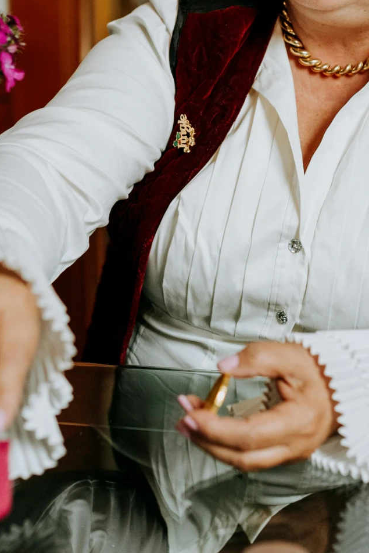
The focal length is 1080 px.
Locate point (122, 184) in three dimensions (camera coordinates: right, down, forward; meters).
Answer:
(-0.07, -0.11, 1.23)

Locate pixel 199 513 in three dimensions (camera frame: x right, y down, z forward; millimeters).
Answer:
(12, 190, 887)

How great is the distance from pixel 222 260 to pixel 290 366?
0.40 m

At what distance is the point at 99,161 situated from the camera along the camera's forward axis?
1.17m

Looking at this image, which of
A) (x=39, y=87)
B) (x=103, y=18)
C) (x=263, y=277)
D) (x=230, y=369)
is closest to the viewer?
(x=230, y=369)

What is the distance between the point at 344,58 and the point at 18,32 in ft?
1.67

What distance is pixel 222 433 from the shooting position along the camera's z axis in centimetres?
85

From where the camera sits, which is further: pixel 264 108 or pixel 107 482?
pixel 264 108

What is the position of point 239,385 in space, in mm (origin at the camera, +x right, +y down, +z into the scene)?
(54, 105, 1065)

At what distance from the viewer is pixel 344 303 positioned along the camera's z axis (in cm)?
123

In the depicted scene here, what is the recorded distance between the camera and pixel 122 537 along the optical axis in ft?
2.81

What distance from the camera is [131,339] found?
1.35m

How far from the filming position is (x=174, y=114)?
4.27 feet

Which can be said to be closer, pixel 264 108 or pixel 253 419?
pixel 253 419

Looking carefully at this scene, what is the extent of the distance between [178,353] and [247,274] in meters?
0.14

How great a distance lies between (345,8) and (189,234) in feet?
1.04

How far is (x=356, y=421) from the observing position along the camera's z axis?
0.87 metres

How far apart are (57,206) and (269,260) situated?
29cm

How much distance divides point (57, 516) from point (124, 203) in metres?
0.51

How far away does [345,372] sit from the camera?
0.88 m

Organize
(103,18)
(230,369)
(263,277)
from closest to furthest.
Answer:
(230,369) → (263,277) → (103,18)

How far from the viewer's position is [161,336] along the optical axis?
1.33 m

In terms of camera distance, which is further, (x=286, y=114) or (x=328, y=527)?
(x=286, y=114)
